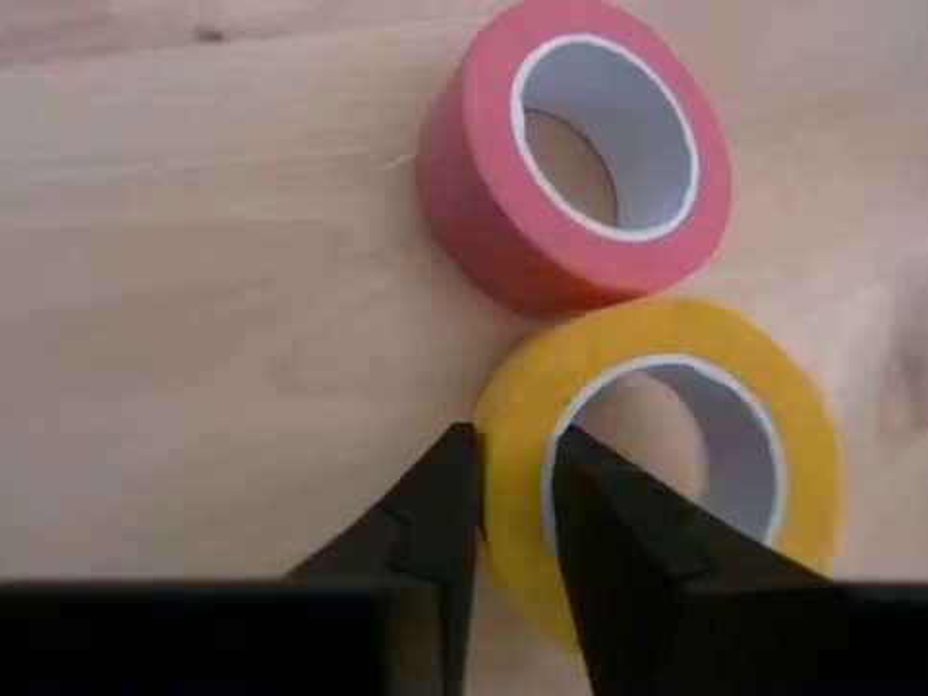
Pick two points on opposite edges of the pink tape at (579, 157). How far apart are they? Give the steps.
Actual size ≈ 5.5 cm
Edges: (464, 57), (683, 276)
Size in the image = sqrt((683 - 464)^2 + (276 - 57)^2) = 310 px
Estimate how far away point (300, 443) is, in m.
0.107
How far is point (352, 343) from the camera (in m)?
0.114
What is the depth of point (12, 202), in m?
0.097
